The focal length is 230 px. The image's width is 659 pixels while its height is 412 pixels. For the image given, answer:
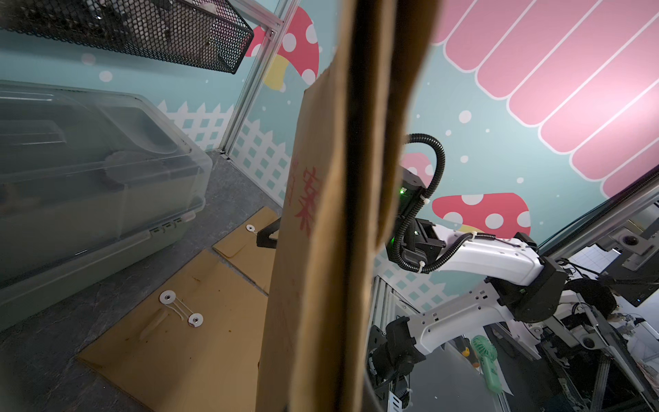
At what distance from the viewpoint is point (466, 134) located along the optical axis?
644mm

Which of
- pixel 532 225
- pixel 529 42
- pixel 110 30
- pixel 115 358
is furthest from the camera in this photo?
pixel 532 225

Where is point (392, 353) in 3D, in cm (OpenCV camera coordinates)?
(13.6, 32.6, 52.1)

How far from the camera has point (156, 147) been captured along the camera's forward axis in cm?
35.4

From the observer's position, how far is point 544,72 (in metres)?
0.56

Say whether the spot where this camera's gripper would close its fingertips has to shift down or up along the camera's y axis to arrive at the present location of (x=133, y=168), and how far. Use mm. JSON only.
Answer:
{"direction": "up", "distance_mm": 91}

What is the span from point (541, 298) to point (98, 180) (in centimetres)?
68.3

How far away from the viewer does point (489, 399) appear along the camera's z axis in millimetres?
748

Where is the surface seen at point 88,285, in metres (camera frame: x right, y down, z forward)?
(-0.380, 0.125, 0.357)

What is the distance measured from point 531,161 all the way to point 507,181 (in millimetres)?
70

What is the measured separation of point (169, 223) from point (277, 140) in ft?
1.65

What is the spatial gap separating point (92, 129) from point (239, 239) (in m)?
0.36

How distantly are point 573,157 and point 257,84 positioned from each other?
92.8cm

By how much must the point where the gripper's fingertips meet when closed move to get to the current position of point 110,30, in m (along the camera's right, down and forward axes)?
(-0.241, -0.222, 0.154)

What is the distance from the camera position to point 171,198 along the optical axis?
37.9 cm

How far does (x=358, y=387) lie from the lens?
60 mm

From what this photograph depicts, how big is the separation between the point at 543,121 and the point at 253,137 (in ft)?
2.86

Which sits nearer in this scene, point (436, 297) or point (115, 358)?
point (115, 358)

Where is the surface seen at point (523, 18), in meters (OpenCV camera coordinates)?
(0.446, -0.398, 0.537)

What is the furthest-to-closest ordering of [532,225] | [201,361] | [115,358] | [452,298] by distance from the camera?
[452,298], [532,225], [201,361], [115,358]

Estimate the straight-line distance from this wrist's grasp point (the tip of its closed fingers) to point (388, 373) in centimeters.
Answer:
55.7

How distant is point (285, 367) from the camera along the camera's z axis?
0.228 ft

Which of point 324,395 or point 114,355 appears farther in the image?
point 114,355

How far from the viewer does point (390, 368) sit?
1.726 ft

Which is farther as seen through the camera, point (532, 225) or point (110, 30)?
point (532, 225)

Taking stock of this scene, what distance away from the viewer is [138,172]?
0.31m

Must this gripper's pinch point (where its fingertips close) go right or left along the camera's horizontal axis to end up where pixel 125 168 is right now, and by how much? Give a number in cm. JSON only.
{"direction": "left", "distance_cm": 27.3}
